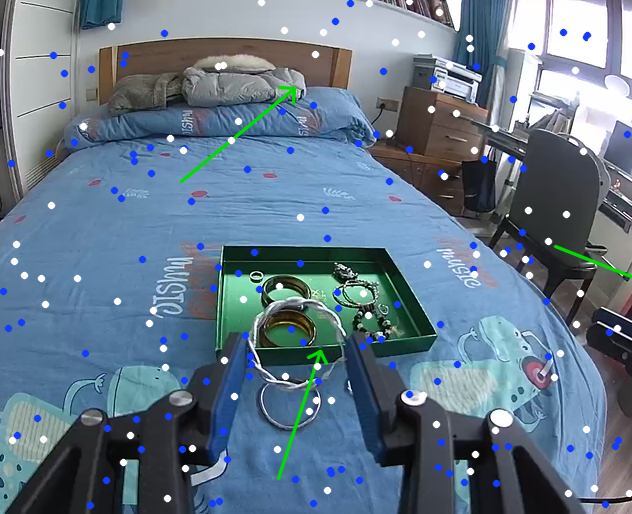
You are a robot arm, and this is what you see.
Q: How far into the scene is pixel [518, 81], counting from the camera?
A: 1.571 m
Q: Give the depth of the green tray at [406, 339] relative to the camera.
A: 0.392 m
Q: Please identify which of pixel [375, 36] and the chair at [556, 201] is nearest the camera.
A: the chair at [556, 201]
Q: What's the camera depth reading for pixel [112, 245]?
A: 0.511 m
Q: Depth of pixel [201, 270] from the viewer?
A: 0.492 m
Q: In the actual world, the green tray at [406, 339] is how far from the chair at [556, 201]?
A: 0.986 m
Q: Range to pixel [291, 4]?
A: 1.419 m
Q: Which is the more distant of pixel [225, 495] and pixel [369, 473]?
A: pixel [369, 473]
